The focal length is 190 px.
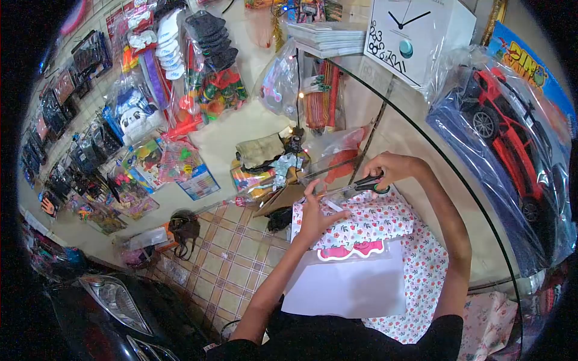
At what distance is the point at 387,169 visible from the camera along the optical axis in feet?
1.127

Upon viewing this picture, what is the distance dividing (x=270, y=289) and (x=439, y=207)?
1.331 ft

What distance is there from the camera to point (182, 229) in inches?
52.71

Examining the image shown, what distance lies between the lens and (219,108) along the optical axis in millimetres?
719

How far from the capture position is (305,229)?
0.403 meters

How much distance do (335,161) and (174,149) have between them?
0.838 m

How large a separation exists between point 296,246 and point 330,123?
1.221 feet

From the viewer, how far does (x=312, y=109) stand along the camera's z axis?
2.030 ft

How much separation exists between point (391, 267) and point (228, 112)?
923 mm

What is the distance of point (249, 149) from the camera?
112.5cm

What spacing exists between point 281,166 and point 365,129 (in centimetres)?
62.1

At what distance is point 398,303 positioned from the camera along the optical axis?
381mm

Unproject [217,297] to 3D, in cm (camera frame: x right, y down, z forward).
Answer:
(-66.6, 94.5, 113.5)

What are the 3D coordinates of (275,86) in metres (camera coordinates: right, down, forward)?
(-0.100, -0.358, 0.646)

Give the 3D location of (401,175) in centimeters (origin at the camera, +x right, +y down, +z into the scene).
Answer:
(19.5, -0.6, 32.2)

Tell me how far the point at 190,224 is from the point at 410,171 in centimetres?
164.2

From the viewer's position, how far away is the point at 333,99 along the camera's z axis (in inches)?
20.69

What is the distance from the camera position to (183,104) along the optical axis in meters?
0.561
